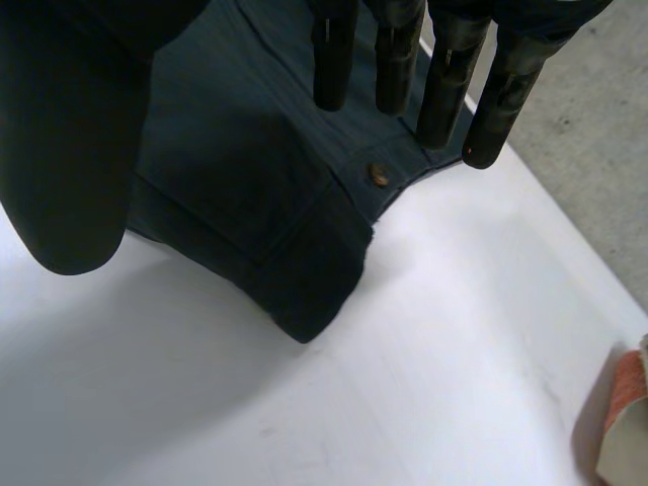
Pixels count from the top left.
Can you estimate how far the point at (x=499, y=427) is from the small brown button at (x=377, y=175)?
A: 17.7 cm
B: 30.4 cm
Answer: A
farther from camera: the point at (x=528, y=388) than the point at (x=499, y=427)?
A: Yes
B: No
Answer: A
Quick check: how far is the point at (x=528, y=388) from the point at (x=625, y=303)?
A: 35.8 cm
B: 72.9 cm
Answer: A
